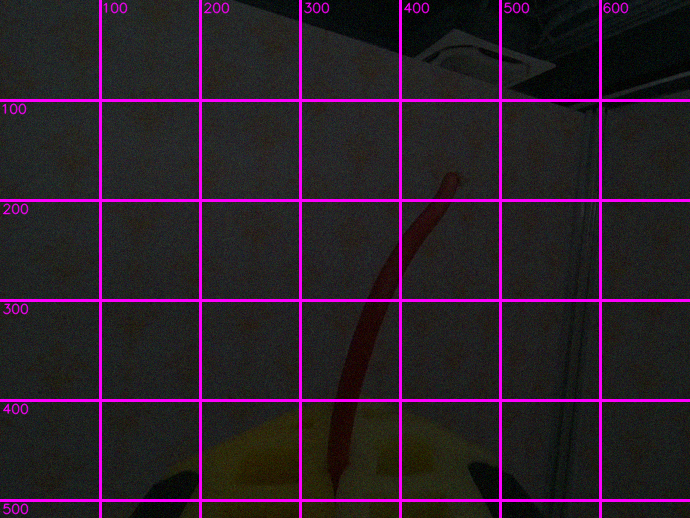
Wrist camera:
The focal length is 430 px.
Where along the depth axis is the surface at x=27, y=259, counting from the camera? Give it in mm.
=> 461 millimetres
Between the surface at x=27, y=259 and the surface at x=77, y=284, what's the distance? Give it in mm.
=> 55 millimetres
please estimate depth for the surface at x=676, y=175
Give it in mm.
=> 690 millimetres
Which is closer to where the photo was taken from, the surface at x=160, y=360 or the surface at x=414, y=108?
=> the surface at x=160, y=360
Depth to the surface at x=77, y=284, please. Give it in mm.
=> 483 millimetres
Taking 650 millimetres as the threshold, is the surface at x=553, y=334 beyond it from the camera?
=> yes
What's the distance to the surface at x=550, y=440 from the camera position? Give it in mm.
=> 830 millimetres
